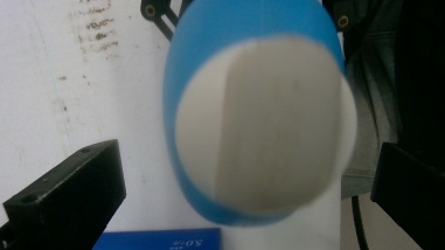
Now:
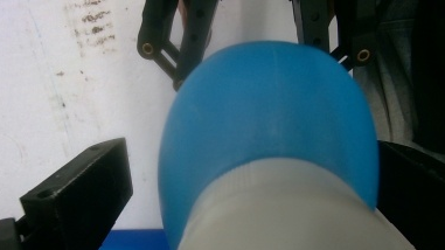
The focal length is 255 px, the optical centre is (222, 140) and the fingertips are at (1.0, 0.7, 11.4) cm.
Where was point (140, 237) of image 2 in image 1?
[140, 239]
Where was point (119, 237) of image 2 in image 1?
[119, 239]
